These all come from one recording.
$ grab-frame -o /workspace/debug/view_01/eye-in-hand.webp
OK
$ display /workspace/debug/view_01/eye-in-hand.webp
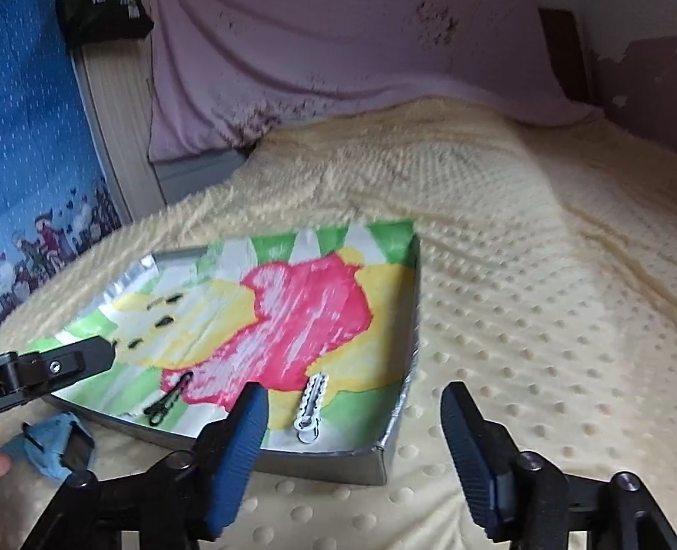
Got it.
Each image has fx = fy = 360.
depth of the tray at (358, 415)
Maybe 0.202m.
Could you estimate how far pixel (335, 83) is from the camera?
Looks like 1.232m.
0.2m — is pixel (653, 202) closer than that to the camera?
no
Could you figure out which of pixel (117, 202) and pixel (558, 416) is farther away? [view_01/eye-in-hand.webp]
Pixel (117, 202) is deeper.
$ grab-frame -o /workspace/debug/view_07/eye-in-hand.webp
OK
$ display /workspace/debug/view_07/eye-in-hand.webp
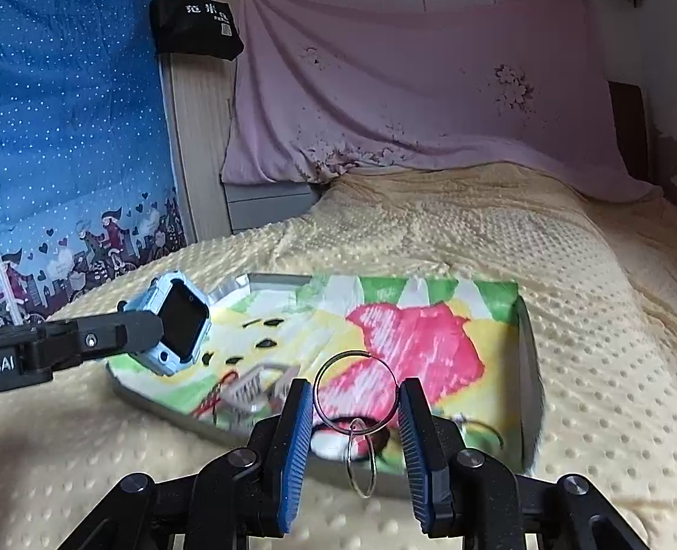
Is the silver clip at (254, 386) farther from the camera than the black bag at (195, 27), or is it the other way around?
The black bag is further away.
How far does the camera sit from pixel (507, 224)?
That's 0.703m.
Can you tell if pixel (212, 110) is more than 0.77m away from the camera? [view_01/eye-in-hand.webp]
yes
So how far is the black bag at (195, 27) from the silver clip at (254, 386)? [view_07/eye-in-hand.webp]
Just about 1.357m.
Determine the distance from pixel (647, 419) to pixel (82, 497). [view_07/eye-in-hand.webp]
Estimated: 0.420m.
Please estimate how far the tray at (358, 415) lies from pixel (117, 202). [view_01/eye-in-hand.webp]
Straight line: 1.405m.
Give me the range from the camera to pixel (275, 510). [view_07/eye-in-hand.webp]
Pixel (275, 510) sits about 0.062m away.
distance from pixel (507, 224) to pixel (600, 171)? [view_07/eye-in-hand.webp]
It comes to 0.796m.
